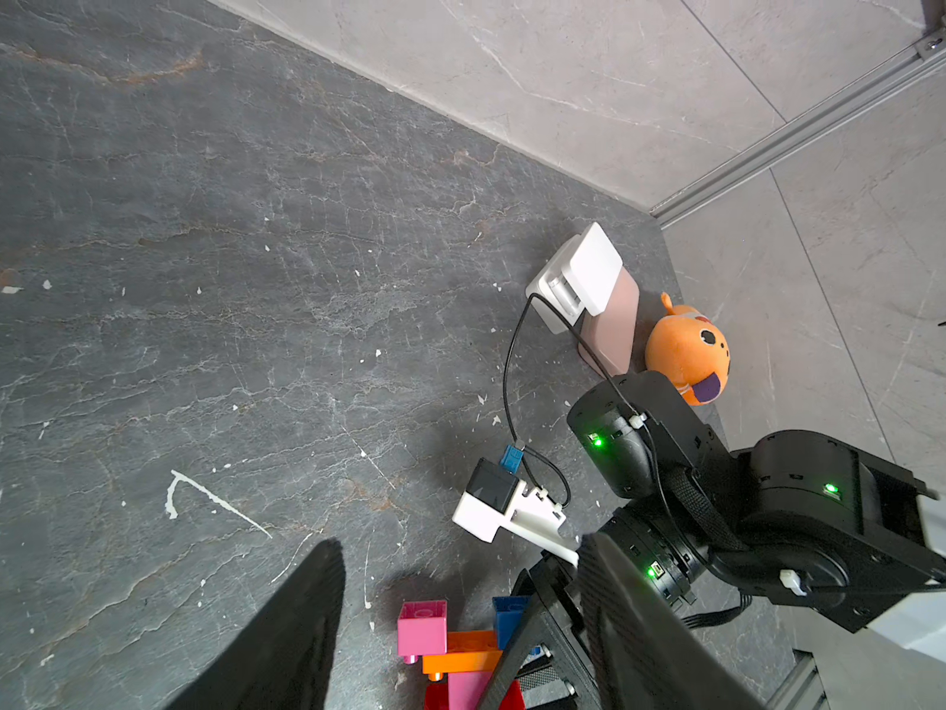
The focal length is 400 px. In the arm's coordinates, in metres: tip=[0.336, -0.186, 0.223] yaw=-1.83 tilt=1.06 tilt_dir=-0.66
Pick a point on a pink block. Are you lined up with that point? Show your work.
Pink block: at (423, 622)
Where the gripper would land, going straight down: (272, 557)
Gap right in the picture ~ 0.084 m
Gap up in the picture ~ -0.033 m
Picture right, in the arm's axes = (cos(yaw), sin(yaw)) = (cos(-1.83), sin(-1.83)) = (-0.256, -0.967)
Picture up, in the arm's axes = (-sin(yaw), cos(yaw)) = (0.967, -0.256)
Move = gap right * picture right + gap up * picture up = 0.084 * (-0.256, -0.967) + (-0.033) * (0.967, -0.256) = (-0.053, -0.073) m
Goal = tip + move = (0.336, -0.186) + (-0.053, -0.073) = (0.283, -0.259) m
Distance to move = sqrt((-0.053)**2 + (-0.073)**2) = 0.090 m
Lined up (within 0.02 m)? 0.090 >= 0.02, so no
